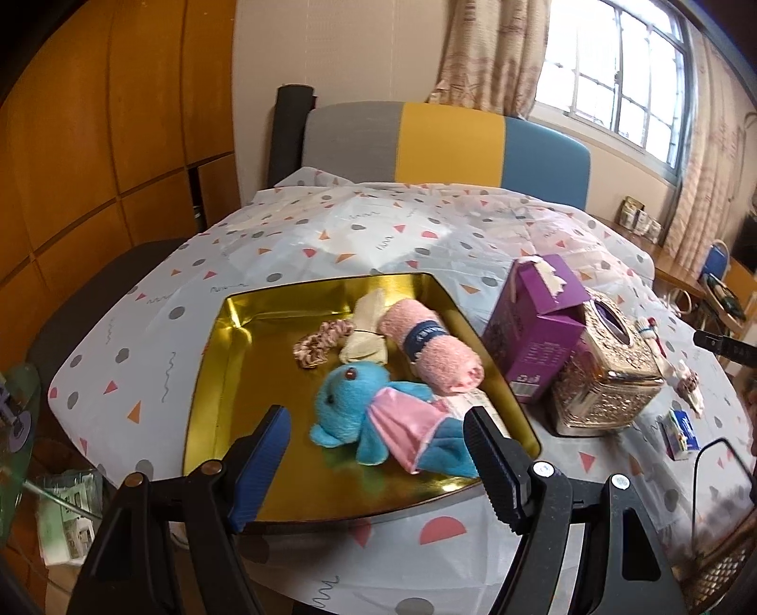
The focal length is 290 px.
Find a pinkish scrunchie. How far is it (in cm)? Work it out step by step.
Location: (319, 341)
Endpoints: (297, 363), (351, 321)
Span in pixels = √((351 - 297)² + (363 - 321)²) = 68 px
Physical span ≈ 7.5 cm
Distance from the camera = focal length × physical span / span in pixels = 290 × 7.5 / 68 = 32.0 cm
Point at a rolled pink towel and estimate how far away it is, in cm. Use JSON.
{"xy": [431, 350], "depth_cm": 26.1}
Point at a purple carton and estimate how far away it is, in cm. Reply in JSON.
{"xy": [534, 331], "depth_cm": 22.9}
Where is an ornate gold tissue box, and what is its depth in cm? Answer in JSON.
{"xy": [610, 374], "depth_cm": 19.9}
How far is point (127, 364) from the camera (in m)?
0.307
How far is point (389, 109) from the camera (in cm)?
85.6
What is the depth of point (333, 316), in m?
0.391
